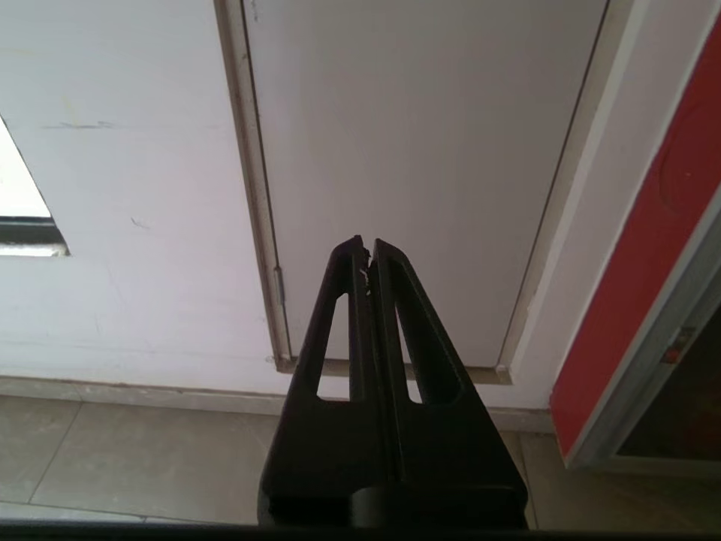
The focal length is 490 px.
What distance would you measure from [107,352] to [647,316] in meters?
1.19

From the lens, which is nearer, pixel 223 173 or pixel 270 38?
pixel 270 38

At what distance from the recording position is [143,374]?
128.3 centimetres

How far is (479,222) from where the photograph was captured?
0.94 meters

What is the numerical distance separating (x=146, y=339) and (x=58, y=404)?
1.422ft

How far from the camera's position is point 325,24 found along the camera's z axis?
28.51 inches

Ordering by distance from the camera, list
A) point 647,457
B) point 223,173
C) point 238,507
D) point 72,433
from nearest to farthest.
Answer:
point 223,173, point 647,457, point 238,507, point 72,433

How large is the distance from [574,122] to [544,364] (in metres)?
0.56

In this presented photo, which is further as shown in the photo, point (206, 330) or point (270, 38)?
point (206, 330)

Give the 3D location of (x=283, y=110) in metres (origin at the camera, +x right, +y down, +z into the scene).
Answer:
(-0.128, -0.265, 0.814)

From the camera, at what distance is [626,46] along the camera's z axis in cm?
71.3

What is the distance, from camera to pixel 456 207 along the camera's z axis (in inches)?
36.27

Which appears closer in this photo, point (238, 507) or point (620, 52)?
point (620, 52)

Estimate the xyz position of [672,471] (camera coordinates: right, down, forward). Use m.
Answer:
(0.631, 0.409, 1.046)

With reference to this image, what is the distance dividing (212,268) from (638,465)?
960 mm

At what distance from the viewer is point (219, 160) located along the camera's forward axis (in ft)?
2.77

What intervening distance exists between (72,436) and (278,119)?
41.71 inches

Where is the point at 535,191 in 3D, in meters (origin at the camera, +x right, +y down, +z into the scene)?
(0.304, -0.138, 0.890)

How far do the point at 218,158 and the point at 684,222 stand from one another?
0.71m

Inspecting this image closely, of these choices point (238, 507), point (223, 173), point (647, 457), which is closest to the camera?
point (223, 173)

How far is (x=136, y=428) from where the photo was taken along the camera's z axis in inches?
51.34

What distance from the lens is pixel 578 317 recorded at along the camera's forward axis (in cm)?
103.5

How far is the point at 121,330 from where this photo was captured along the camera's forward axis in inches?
45.78
